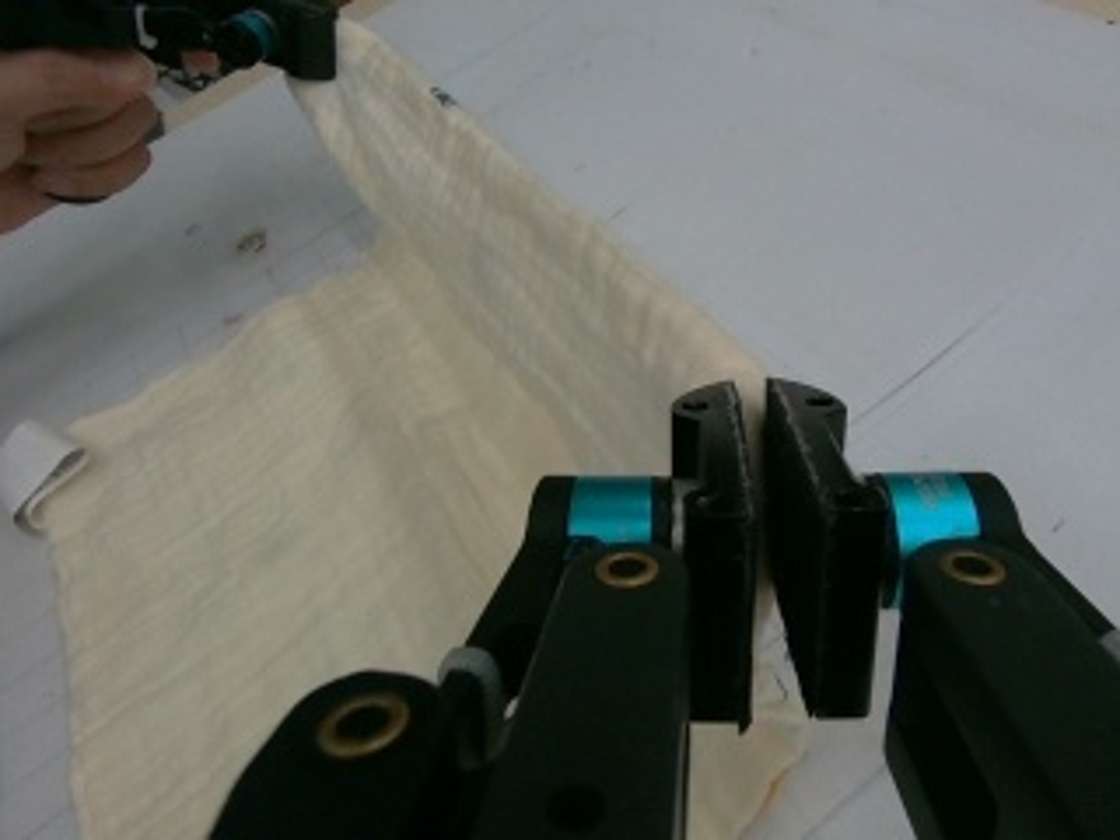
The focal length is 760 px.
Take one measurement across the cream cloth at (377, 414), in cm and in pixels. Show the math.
Physical size: about 22.6 cm
Edge pixels: (75, 771), (558, 203)
Size in the image = sqrt((558 - 75)^2 + (771 - 203)^2) = 746 px
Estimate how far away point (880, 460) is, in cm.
21.8
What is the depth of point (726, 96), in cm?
34.3
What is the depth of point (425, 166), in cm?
25.5
